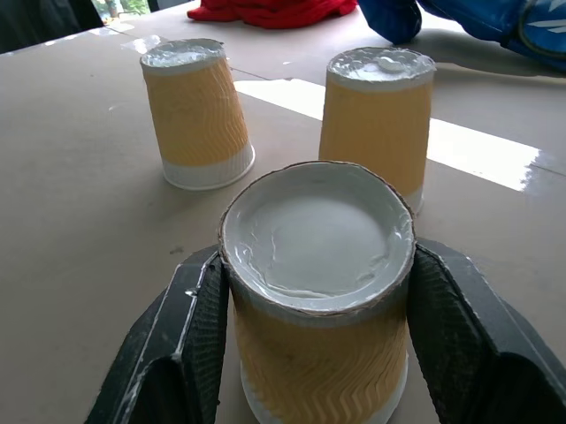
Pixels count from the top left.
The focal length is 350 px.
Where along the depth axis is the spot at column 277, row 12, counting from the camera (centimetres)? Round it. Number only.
53
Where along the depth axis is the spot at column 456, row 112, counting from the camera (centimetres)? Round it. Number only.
30
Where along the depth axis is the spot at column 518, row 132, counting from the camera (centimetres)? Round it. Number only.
27
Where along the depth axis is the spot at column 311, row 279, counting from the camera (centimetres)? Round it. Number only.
9
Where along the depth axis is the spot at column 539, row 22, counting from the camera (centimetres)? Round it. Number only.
36
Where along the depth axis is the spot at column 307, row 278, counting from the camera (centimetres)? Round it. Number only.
9
